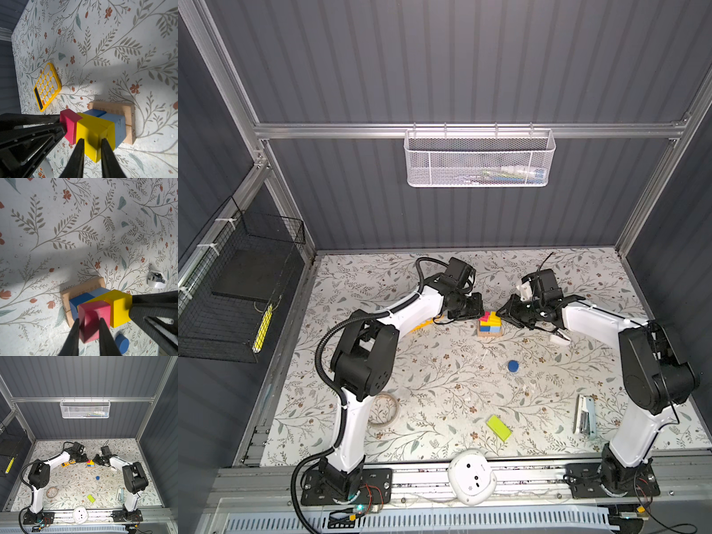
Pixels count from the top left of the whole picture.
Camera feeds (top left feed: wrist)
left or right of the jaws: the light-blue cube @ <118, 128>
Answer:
right
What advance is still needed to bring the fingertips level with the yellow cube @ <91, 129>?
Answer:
0.8 centimetres
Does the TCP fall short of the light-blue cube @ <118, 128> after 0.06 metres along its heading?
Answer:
nope
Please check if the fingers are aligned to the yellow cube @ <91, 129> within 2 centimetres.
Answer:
yep
